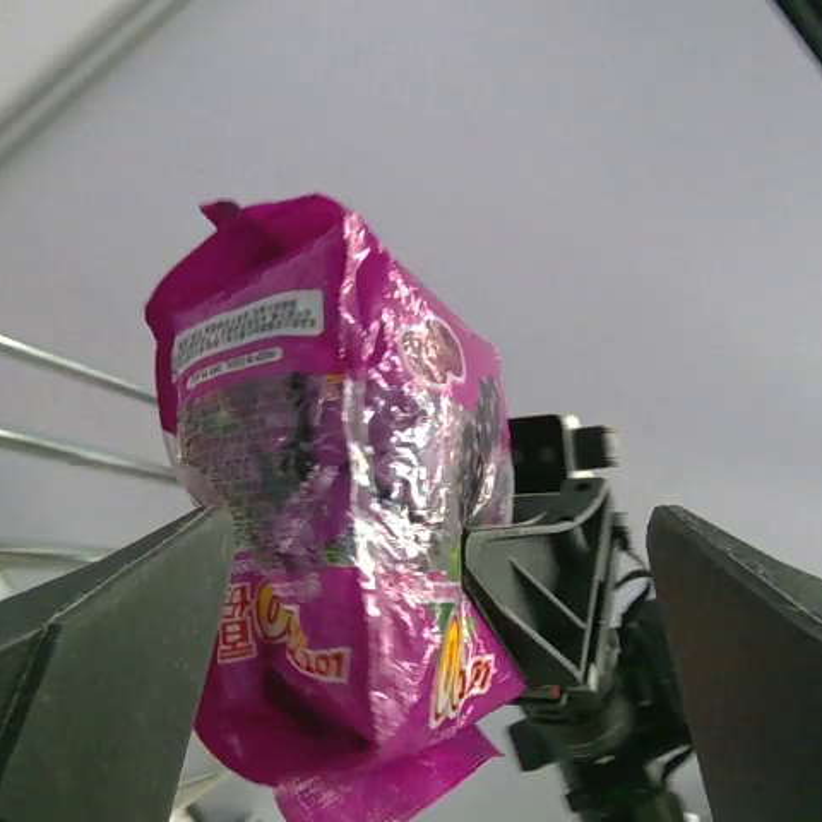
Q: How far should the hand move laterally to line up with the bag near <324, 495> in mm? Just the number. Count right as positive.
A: -30
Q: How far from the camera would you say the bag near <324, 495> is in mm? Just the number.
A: 181
